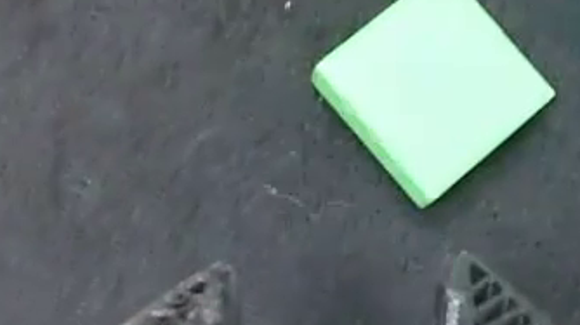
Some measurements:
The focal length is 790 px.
- Tell me if the green square is wider than 25 millimetres.
(a) Yes
(b) No
- a
- Range to the green square?
(a) 156 millimetres
(b) 76 millimetres
- a
